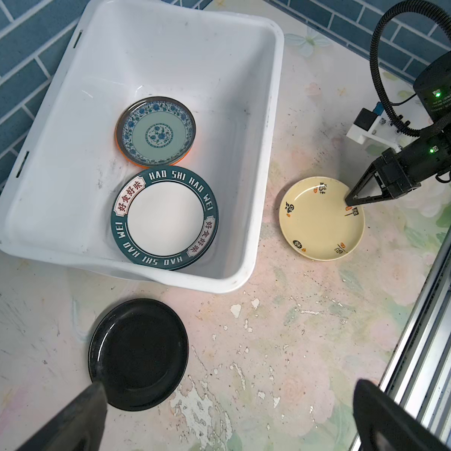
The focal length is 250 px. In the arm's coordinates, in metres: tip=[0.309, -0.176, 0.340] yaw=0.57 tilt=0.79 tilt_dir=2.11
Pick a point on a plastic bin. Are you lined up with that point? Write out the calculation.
Plastic bin: pixel (61, 195)
Going straight down, the gripper lands at: (218, 351)
Offset right in the image ≈ -0.234 m
Offset up in the image ≈ 0.204 m
Image right, in the arm's axes = (cos(yaw), sin(yaw)) = (cos(0.57), sin(0.57)) = (0.842, 0.540)
Image up, in the arm's axes = (-sin(yaw), cos(yaw)) = (-0.540, 0.842)
Move = offset right × image right + offset up × image up = -0.234 × (0.842, 0.540) + 0.204 × (-0.540, 0.842) = (-0.307, 0.045) m
Goal = tip + move = (0.309, -0.176) + (-0.307, 0.045) = (0.002, -0.131) m
Length of the move = √((-0.307)² + 0.045²) = 0.310 m
Lined up (within 0.02 m)? 0.310 ≥ 0.02, so no
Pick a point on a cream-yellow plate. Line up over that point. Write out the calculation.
Cream-yellow plate: pixel (320, 221)
Going straight down, the gripper lands at: (218, 351)
Offset right in the image ≈ 0.187 m
Offset up in the image ≈ 0.209 m
Image right, in the arm's axes = (cos(yaw), sin(yaw)) = (cos(0.57), sin(0.57)) = (0.842, 0.540)
Image up, in the arm's axes = (-sin(yaw), cos(yaw)) = (-0.540, 0.842)
Move = offset right × image right + offset up × image up = 0.187 × (0.842, 0.540) + 0.209 × (-0.540, 0.842) = (0.045, 0.277) m
Goal = tip + move = (0.309, -0.176) + (0.045, 0.277) = (0.354, 0.101) m
Length of the move = √(0.045² + 0.277²) = 0.281 m
Already lined up (within 0.02 m)? 0.281 ≥ 0.02, so no
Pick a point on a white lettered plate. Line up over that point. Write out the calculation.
White lettered plate: pixel (165, 218)
Going straight down, the gripper lands at: (218, 351)
Offset right in the image ≈ -0.096 m
Offset up in the image ≈ 0.202 m
Image right, in the arm's axes = (cos(yaw), sin(yaw)) = (cos(0.57), sin(0.57)) = (0.842, 0.540)
Image up, in the arm's axes = (-sin(yaw), cos(yaw)) = (-0.540, 0.842)
Move = offset right × image right + offset up × image up = -0.096 × (0.842, 0.540) + 0.202 × (-0.540, 0.842) = (-0.190, 0.118) m
Goal = tip + move = (0.309, -0.176) + (-0.190, 0.118) = (0.119, -0.058) m
Length of the move = √((-0.190)² + 0.118²) = 0.224 m
Already lined up (within 0.02 m)? 0.224 ≥ 0.02, so no
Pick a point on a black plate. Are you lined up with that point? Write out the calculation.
Black plate: pixel (139, 353)
Going straight down, the gripper lands at: (218, 351)
Offset right in the image ≈ -0.123 m
Offset up in the image ≈ -0.002 m
Image right, in the arm's axes = (cos(yaw), sin(yaw)) = (cos(0.57), sin(0.57)) = (0.842, 0.540)
Image up, in the arm's axes = (-sin(yaw), cos(yaw)) = (-0.540, 0.842)
Move = offset right × image right + offset up × image up = -0.123 × (0.842, 0.540) + (-0.002) × (-0.540, 0.842) = (-0.102, -0.068) m
Goal = tip + move = (0.309, -0.176) + (-0.102, -0.068) = (0.207, -0.244) m
Length of the move = √((-0.102)² + (-0.068)²) = 0.123 m
Lined up (within 0.02 m)? 0.123 ≥ 0.02, so no
